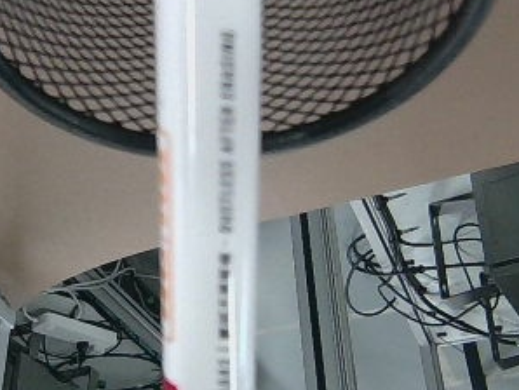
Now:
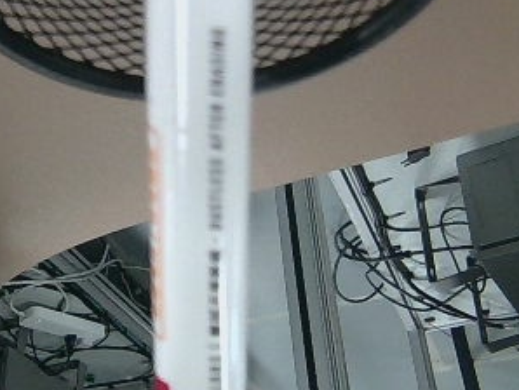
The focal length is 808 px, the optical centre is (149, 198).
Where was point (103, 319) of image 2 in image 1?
[115, 327]
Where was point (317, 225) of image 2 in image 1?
[330, 238]
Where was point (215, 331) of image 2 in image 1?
moved
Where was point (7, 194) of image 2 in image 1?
[30, 218]
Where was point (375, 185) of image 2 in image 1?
[389, 200]
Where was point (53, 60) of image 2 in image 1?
[84, 121]
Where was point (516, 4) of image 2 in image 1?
out of view
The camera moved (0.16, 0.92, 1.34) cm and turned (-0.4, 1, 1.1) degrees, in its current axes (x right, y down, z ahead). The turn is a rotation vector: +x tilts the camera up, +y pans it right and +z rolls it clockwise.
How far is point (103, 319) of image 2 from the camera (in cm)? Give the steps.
In image 1: (115, 327)
Lens distortion: small
Corrected for the turn = (115, 327) rotated by (0.4, -1, -1.1) degrees = (103, 322)
Shift in y = 322 - 319 = 3 px, too small to triangulate
Estimated depth ~ 206.3 cm
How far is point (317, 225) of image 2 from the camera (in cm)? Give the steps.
In image 1: (330, 238)
Lens distortion: small
Corrected for the turn = (330, 238) rotated by (0.4, -1, -1.1) degrees = (316, 229)
Shift in y = 229 - 225 = 4 px, too small to triangulate
Estimated depth ~ 106.0 cm
